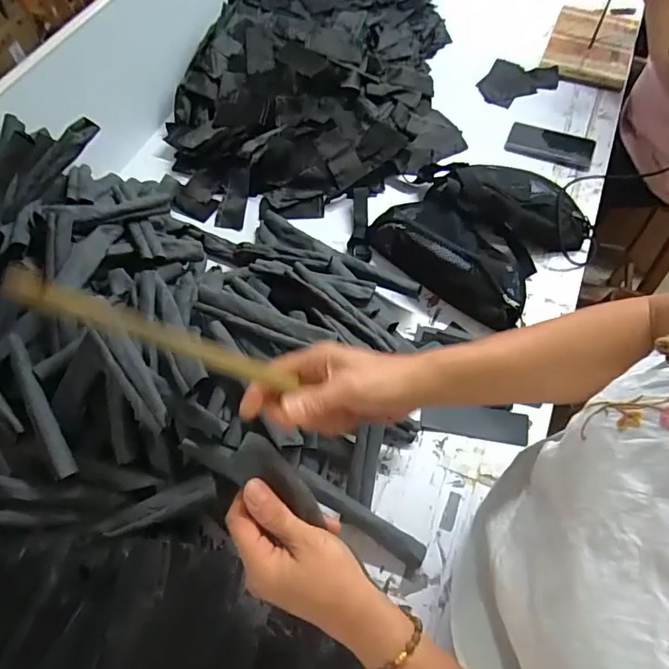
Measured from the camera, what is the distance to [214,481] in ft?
1.96

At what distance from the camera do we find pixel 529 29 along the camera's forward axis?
4.133 ft

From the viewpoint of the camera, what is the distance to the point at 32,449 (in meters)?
0.61

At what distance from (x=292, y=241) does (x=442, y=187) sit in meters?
0.30

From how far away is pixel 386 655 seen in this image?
327 millimetres

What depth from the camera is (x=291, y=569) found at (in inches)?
13.10

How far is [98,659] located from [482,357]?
19.69 inches

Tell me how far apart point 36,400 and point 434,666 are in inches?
20.91

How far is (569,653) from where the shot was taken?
0.24 meters

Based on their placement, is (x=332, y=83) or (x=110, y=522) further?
(x=332, y=83)

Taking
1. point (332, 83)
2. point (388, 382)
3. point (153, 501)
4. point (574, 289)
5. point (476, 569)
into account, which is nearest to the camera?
point (388, 382)

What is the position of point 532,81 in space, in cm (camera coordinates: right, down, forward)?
(45.2, -57.8, 113.7)

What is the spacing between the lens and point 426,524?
0.65 metres

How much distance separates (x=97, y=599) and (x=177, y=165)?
75.1 cm

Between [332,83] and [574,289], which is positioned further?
[332,83]

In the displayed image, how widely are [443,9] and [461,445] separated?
1163 millimetres

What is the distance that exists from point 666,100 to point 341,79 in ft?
2.27

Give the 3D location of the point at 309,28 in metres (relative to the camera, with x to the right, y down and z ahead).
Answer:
(-0.057, -0.687, 1.118)

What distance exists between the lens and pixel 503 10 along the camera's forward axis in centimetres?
130.9

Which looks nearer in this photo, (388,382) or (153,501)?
(388,382)

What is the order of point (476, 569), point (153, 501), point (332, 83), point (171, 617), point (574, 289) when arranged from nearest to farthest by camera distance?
point (476, 569) < point (171, 617) < point (153, 501) < point (574, 289) < point (332, 83)

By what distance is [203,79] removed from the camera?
3.299ft

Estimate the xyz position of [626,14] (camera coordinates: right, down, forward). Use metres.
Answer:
(0.723, -0.791, 1.231)
